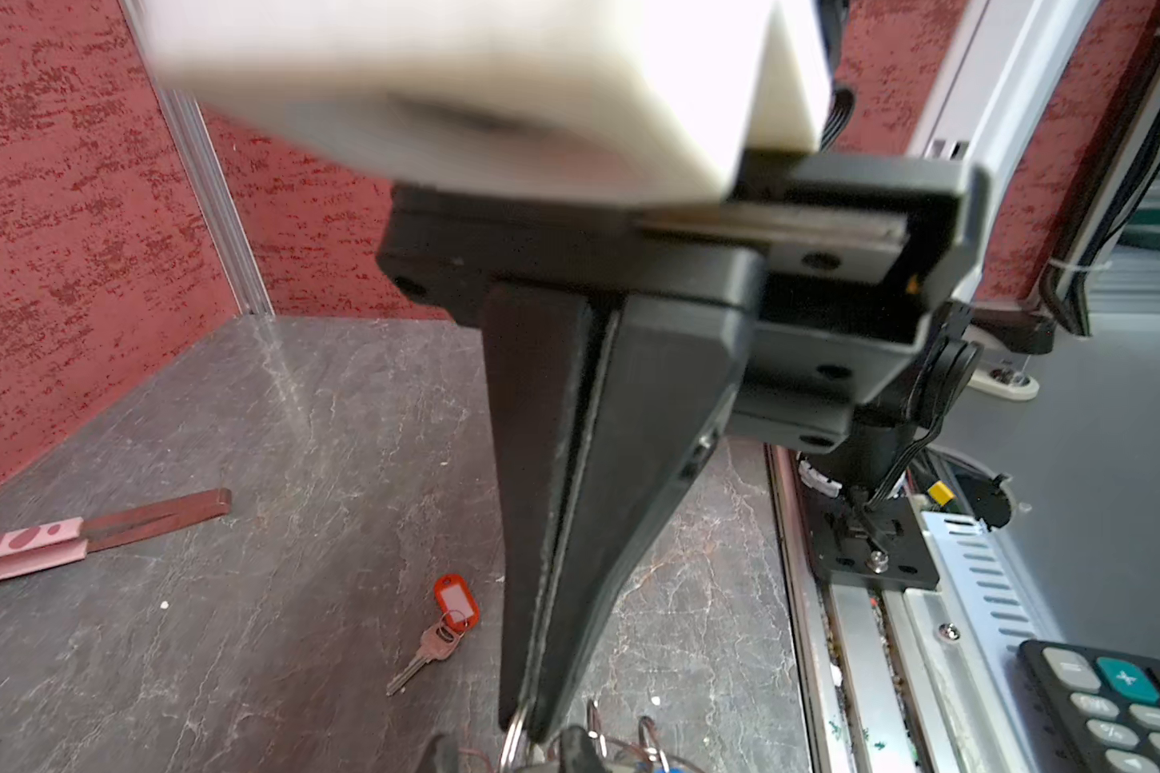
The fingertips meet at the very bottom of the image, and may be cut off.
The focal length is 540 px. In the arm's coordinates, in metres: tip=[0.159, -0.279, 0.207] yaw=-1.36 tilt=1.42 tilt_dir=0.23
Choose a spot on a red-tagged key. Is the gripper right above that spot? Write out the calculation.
Red-tagged key: at (444, 627)
Where the gripper would land: below the image
Offset right in the image ≈ -0.061 m
Offset up in the image ≈ 0.180 m
Image right, in the arm's axes = (cos(yaw), sin(yaw)) = (cos(-1.36), sin(-1.36)) = (0.209, -0.978)
Image up, in the arm's axes = (-sin(yaw), cos(yaw)) = (0.978, 0.209)
Move = offset right × image right + offset up × image up = -0.061 × (0.209, -0.978) + 0.180 × (0.978, 0.209) = (0.163, 0.097) m
New position = tip + move = (0.159, -0.279) + (0.163, 0.097) = (0.322, -0.182) m
Distance to move = √(0.163² + 0.097²) = 0.190 m
Lined up (within 0.02 m)? 0.190 ≥ 0.02, so no
